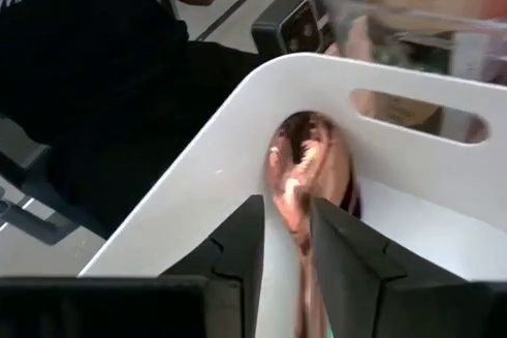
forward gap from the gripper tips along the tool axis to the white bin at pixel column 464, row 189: 4.3 cm
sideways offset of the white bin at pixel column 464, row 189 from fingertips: 8.4 cm right
